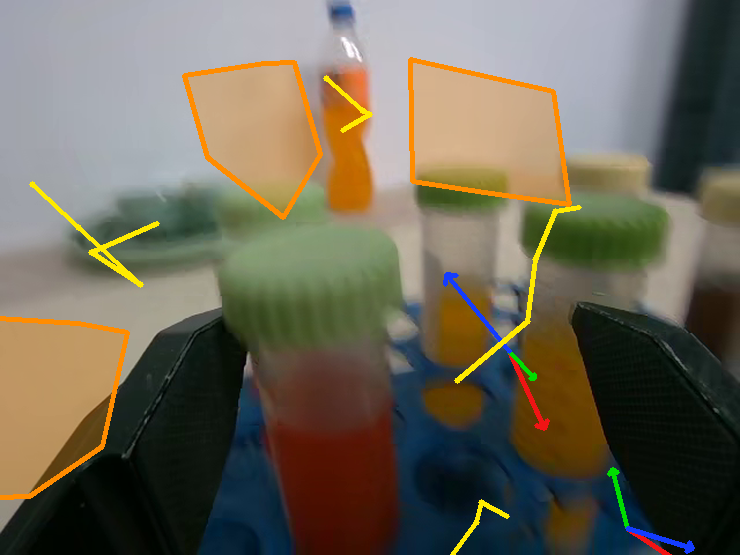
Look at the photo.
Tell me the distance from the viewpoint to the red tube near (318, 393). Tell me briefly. The red tube near (318, 393) sits about 8.6 cm away.
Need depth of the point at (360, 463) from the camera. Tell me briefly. Its depth is about 9.9 cm.
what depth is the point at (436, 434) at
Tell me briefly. That's 15.3 cm.
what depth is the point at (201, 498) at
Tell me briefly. Roughly 7.0 cm from the viewpoint.
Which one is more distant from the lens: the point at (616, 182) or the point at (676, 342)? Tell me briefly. The point at (616, 182) lies farther out.
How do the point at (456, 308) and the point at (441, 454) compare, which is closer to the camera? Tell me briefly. That's the point at (441, 454).
